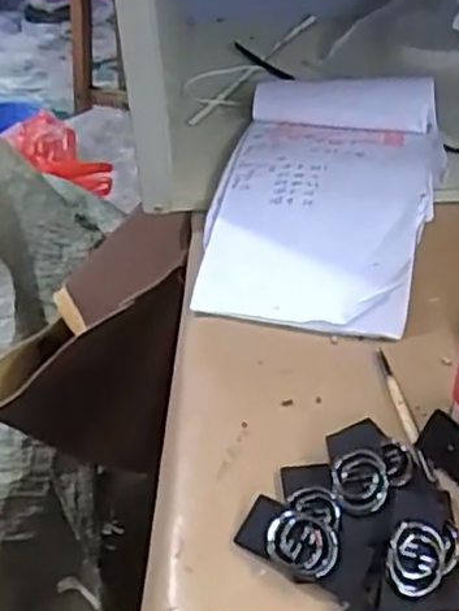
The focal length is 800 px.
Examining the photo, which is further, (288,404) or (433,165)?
(433,165)

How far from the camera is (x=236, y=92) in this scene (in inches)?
26.89

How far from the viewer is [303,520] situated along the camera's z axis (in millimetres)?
368

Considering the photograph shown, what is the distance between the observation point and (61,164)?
1.570 m

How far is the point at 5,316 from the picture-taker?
881mm

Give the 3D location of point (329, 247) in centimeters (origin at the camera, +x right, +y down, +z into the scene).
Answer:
(6.5, -3.8, 51.6)

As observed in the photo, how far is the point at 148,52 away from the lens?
2.627 ft

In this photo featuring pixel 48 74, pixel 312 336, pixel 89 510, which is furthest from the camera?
pixel 48 74

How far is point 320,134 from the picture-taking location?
59.5 centimetres

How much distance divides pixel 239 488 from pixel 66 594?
0.519 metres

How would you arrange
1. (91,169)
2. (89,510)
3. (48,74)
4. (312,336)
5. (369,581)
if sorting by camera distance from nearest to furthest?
(369,581)
(312,336)
(89,510)
(91,169)
(48,74)

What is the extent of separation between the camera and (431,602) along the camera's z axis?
342 mm

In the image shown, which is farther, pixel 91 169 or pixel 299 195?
pixel 91 169

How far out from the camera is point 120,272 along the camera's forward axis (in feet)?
2.238

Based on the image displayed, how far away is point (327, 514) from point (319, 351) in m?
0.119

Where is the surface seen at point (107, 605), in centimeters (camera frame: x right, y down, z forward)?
(-12.6, 31.3, 85.3)

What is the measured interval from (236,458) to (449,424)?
0.110 m

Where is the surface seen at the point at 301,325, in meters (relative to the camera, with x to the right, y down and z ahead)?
(0.043, 0.012, 0.480)

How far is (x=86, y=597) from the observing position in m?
0.846

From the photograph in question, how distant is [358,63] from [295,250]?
0.299m

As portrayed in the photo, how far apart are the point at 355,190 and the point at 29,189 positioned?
0.589 metres

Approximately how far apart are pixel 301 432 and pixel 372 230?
0.162 meters

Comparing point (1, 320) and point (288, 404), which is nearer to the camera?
point (288, 404)
